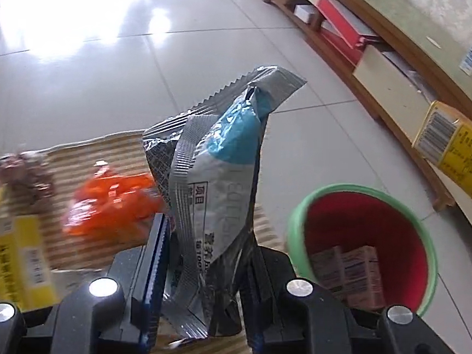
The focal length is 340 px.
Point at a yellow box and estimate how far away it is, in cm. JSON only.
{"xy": [16, 260], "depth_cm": 27.7}
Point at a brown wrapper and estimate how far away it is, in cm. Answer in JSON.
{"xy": [20, 173], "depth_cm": 32.0}
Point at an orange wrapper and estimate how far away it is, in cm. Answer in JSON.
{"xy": [114, 205], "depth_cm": 31.3}
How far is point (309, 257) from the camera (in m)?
0.553
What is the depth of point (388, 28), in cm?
108.4
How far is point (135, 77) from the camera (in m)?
1.232
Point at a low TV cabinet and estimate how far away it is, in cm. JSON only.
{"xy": [392, 47], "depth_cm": 117.9}
